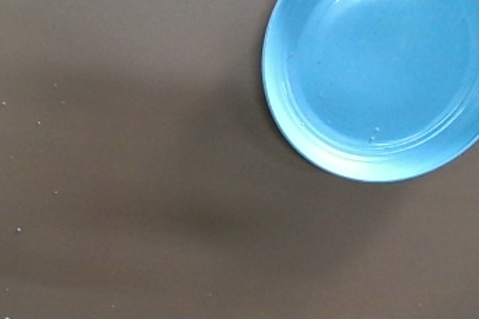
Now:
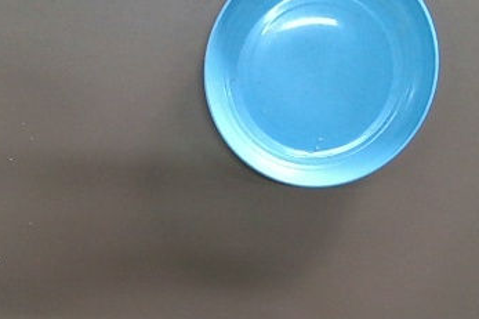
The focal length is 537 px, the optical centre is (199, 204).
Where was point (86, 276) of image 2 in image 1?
[110, 252]
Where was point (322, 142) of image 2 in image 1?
[378, 133]
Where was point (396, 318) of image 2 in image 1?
[428, 318]
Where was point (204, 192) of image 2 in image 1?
[246, 175]
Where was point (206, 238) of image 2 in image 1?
[242, 222]
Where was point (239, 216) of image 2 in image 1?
[279, 202]
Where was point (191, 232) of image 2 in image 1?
[226, 215]
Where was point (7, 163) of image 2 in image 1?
[35, 127]
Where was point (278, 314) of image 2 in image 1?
[307, 304]
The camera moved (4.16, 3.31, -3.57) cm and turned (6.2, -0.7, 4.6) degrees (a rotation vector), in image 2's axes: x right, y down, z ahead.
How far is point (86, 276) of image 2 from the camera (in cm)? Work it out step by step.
Same point in image 1: (110, 252)
Lens distortion: small
Corrected for the turn = (110, 252) rotated by (-6.2, 0.7, -4.6) degrees = (122, 318)
Shift in y = 318 - 276 = 42 px
Pixels from centre = 318 - 204 = 114 px
Depth = (focal length * move down - pixels from centre * move ahead) / shift = (537 * 3.31 - 114 * (-3.57)) / 42 = (1777.47 - (-406.98)) / 42 = 2184.45 / 42 = 52.0 cm
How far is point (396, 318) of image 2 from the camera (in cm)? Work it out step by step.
Same point in image 1: (428, 318)
Lens distortion: small
Corrected for the turn = (428, 318) rotated by (-6.2, 0.7, -4.6) degrees = (453, 361)
Shift in x = 453 - 396 = 57 px
Pixels from centre = 453 - 199 = 254 px
Depth = (focal length * move right - pixels from centre * move ahead) / shift = (537 * 4.16 - 254 * (-3.57)) / 57 = (2233.92 - (-906.78)) / 57 = 3140.7 / 57 = 55.1 cm
